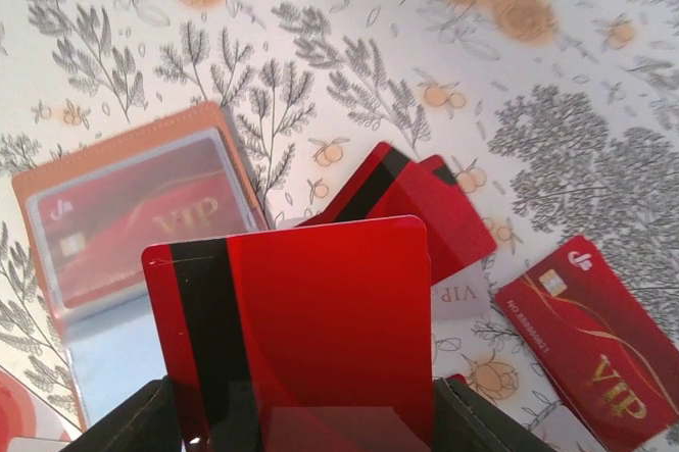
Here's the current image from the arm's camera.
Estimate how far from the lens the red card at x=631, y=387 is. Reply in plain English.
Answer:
The camera is separated from the red card at x=631, y=387 by 19.0 centimetres.
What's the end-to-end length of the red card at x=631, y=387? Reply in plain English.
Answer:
A ruler laid along the red card at x=631, y=387 would read about 8.7 centimetres.
